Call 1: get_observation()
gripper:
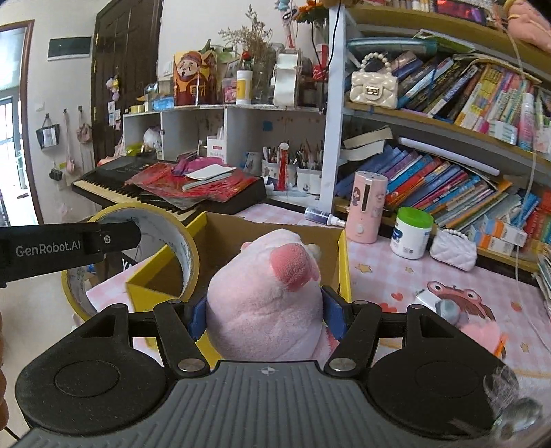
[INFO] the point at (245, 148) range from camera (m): 1.017
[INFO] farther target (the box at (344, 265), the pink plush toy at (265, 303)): box
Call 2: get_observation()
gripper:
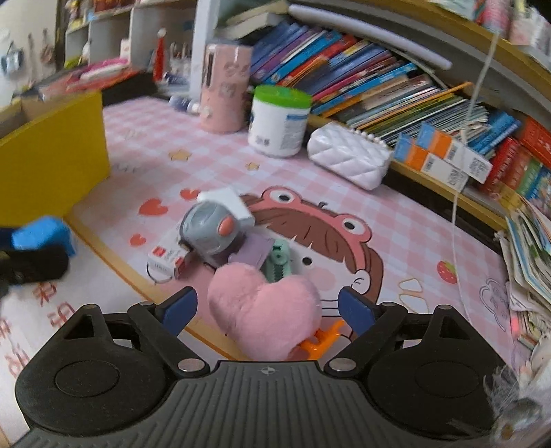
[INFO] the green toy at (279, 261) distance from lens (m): 0.225
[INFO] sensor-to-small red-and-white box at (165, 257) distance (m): 0.209
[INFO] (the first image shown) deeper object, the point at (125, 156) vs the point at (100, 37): point at (100, 37)
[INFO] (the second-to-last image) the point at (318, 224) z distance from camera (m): 0.715
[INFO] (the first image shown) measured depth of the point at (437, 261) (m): 0.546
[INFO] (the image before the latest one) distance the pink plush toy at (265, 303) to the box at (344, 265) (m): 0.235
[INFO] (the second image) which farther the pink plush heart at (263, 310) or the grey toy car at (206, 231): grey toy car
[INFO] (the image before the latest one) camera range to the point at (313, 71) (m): 0.741
